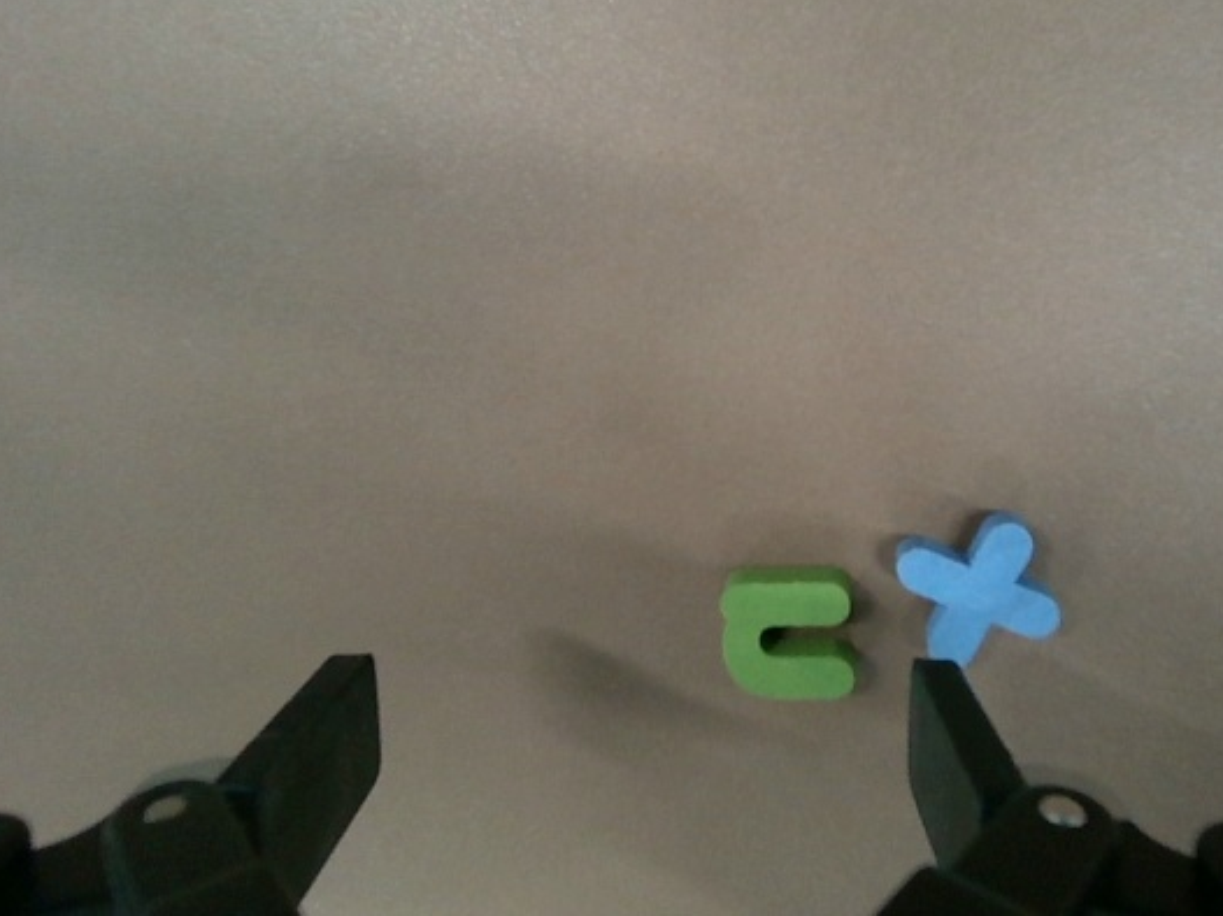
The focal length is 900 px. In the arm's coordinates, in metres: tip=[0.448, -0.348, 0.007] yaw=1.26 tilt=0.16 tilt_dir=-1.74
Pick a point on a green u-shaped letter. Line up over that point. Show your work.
Green u-shaped letter: pixel (752, 659)
Spot straight below the gripper: (662, 669)
Gap right in the image ≈ 0.019 m
Gap up in the image ≈ 0.007 m
Image right, in the arm's axes = (cos(yaw), sin(yaw)) = (cos(1.26), sin(1.26)) = (0.306, 0.952)
Image up, in the arm's axes = (-sin(yaw), cos(yaw)) = (-0.952, 0.306)
Move = gap right · image right + gap up · image up = 0.019 · (0.306, 0.952) + 0.007 · (-0.952, 0.306) = (-0.001, 0.020) m
Goal = tip + move = (0.448, -0.348) + (-0.001, 0.020) = (0.447, -0.328) m
Distance to move = √((-0.001)² + 0.020²) = 0.02002 m
Lined up already (within 0.02 m)? 0.02002 ≥ 0.02, so no
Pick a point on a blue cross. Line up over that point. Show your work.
Blue cross: pixel (977, 589)
Spot straight below the gripper: (662, 669)
Gap right in the image ≈ 0.059 m
Gap up in the image ≈ 0.022 m
Image right, in the arm's axes = (cos(yaw), sin(yaw)) = (cos(1.26), sin(1.26)) = (0.306, 0.952)
Image up, in the arm's axes = (-sin(yaw), cos(yaw)) = (-0.952, 0.306)
Move = gap right · image right + gap up · image up = 0.059 · (0.306, 0.952) + 0.022 · (-0.952, 0.306) = (-0.003, 0.063) m
Goal = tip + move = (0.448, -0.348) + (-0.003, 0.063) = (0.445, -0.285) m
Distance to move = √((-0.003)² + 0.063²) = 0.063 m
Lined up already (within 0.02 m)? 0.063 ≥ 0.02, so no
